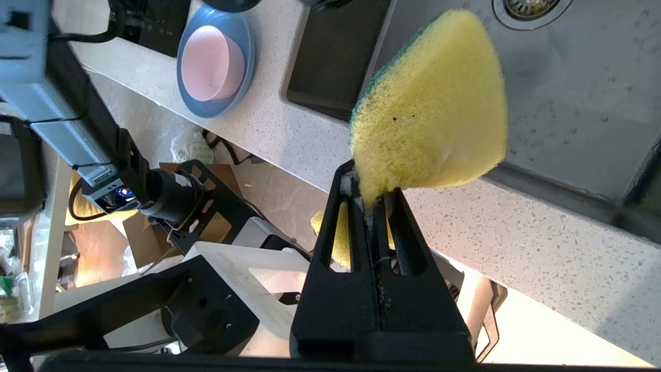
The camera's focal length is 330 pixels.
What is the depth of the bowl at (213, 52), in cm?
55.2
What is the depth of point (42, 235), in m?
1.218
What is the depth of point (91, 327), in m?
0.255
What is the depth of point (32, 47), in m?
0.316
